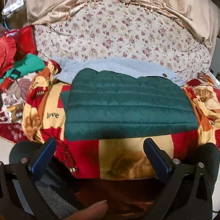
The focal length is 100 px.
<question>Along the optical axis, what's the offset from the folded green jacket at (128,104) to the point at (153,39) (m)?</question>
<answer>The difference in camera distance, the point at (153,39) minus the folded green jacket at (128,104), is 0.283 m.</answer>
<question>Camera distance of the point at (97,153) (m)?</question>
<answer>The estimated depth of the point at (97,153) from the camera is 0.279 m.</answer>
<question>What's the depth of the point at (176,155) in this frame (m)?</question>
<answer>In this image, the depth of the point at (176,155) is roughly 0.288 m.</answer>
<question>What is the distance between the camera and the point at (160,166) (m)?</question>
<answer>The point at (160,166) is at a depth of 0.072 m.</answer>
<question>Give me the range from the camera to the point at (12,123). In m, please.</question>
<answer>The distance between the lens and the point at (12,123) is 0.266 m.</answer>
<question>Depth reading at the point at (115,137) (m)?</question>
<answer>Judging by eye, the point at (115,137) is 0.269 m from the camera.</answer>
